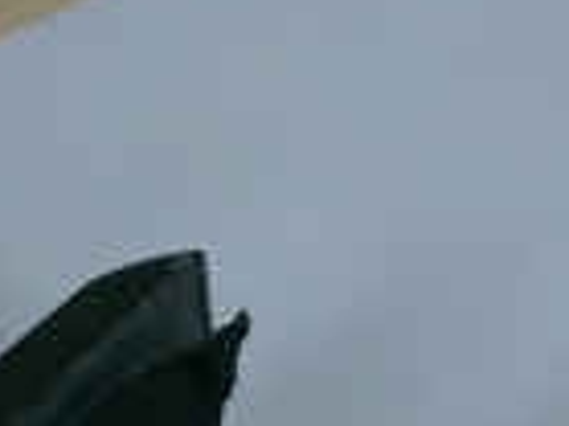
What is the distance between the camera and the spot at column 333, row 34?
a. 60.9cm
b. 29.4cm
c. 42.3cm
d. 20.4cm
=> c
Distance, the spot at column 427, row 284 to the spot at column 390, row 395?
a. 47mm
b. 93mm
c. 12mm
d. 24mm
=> a
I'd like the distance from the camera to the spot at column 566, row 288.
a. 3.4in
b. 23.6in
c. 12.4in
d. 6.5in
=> c
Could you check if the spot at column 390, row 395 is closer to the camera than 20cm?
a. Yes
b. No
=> b
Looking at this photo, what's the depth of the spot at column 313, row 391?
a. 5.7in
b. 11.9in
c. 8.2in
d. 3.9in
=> b
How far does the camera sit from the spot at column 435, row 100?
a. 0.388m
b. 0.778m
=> a
